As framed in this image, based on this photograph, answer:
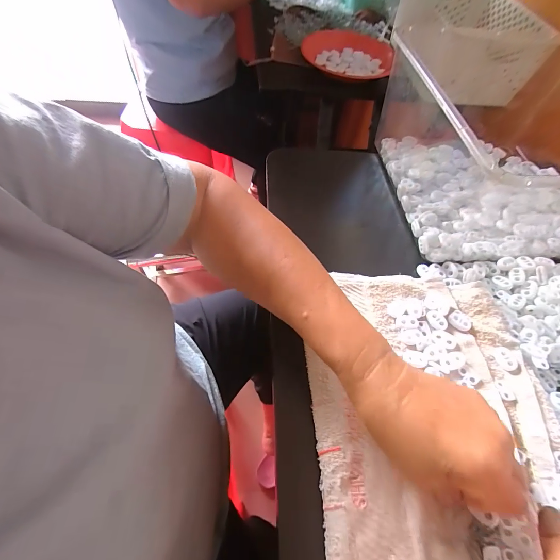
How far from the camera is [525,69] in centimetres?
54.3

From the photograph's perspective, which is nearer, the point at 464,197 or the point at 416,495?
the point at 416,495

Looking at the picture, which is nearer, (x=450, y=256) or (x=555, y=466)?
(x=555, y=466)

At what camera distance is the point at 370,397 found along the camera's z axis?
0.206 m

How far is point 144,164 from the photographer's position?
226mm

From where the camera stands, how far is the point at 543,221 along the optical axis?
39.8 cm

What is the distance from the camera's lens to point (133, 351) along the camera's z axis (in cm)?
22.1

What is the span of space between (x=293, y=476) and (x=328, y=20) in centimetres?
101.4

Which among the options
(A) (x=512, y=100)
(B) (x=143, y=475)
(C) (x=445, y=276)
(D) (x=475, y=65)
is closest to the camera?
(B) (x=143, y=475)

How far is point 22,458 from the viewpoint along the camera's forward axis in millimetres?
144

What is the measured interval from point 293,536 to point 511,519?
1.188 ft

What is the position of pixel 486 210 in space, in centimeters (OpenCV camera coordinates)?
(27.6, -9.3, 40.6)

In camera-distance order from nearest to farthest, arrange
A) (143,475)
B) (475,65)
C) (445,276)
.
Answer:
1. (143,475)
2. (445,276)
3. (475,65)

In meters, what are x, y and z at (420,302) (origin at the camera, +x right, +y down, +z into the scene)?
(0.151, 0.025, 0.323)

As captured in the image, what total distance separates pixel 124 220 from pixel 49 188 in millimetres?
48

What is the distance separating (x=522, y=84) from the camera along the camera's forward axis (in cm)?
57.2

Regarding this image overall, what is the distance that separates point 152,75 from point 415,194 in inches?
29.19

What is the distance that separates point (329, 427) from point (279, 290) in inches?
4.82

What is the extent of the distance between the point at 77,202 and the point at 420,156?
464 mm

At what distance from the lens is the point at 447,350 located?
0.966ft

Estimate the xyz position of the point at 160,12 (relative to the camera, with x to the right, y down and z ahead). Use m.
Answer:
(-0.257, -0.573, 0.642)

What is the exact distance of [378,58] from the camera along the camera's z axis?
62.5cm
